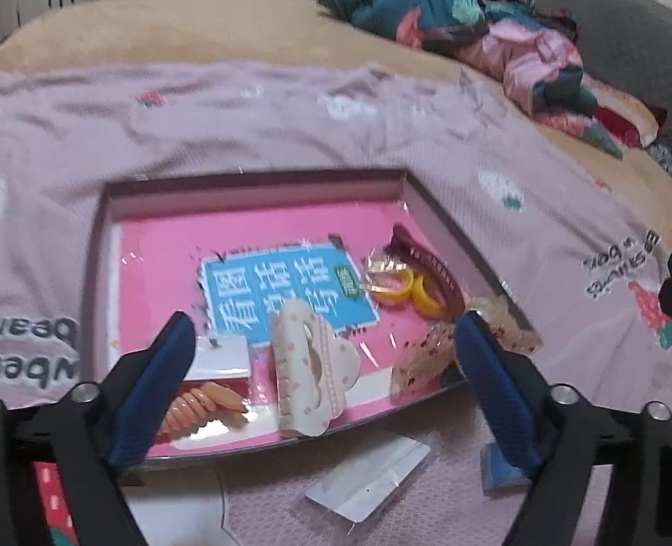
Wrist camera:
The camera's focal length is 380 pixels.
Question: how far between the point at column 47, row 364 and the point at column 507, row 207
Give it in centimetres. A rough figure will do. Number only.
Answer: 48

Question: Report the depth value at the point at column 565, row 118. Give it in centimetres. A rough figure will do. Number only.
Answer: 76

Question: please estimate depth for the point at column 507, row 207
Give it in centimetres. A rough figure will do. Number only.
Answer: 42

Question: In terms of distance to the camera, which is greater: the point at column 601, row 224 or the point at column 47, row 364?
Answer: point at column 601, row 224

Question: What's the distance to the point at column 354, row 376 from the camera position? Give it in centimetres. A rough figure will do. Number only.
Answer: 20

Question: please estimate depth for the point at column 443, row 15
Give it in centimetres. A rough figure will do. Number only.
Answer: 91

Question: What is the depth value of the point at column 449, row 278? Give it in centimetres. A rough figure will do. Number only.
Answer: 30

